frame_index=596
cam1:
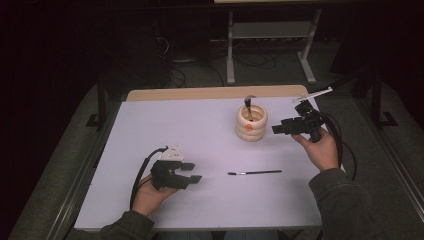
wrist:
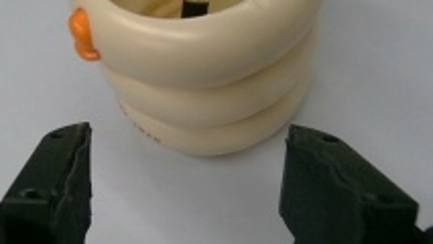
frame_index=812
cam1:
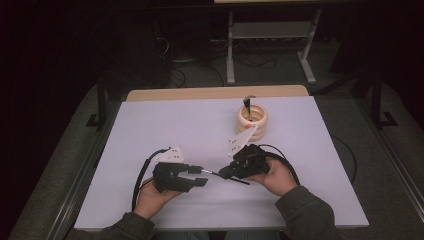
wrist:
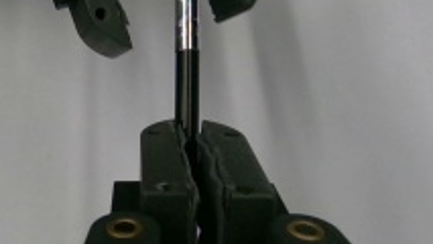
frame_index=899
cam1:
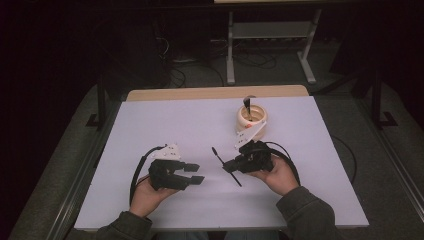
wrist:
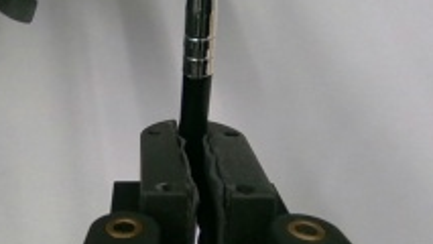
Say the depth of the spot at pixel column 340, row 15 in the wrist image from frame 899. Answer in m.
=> 0.251
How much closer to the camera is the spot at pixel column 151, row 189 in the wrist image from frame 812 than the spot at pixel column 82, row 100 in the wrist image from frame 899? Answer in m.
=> 0.145
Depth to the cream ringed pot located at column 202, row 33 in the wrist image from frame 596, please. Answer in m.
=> 0.149
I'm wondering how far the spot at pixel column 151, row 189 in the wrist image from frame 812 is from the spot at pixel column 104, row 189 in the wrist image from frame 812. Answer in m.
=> 0.128
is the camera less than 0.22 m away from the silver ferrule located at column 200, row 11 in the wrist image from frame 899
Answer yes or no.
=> Yes.
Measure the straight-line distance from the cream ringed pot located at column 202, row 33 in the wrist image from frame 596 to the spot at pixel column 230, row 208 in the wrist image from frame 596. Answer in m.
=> 0.100
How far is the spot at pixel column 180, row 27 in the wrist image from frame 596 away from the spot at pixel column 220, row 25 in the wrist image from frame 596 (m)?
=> 0.013
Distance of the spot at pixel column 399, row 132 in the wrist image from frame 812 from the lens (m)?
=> 0.221
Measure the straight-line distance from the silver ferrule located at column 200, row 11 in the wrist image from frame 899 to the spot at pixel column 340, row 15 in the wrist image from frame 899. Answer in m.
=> 0.175
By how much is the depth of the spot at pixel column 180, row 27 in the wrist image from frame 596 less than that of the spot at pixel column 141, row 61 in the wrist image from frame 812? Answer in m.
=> 0.084
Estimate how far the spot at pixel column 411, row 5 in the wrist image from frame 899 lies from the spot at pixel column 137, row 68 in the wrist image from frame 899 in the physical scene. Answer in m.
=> 0.149
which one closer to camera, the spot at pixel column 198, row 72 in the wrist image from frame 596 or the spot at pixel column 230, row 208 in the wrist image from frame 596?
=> spot at pixel column 198, row 72 in the wrist image from frame 596
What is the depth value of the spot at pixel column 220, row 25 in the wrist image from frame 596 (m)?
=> 0.149
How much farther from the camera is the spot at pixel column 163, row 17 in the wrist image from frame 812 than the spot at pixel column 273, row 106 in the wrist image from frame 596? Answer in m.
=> 0.043
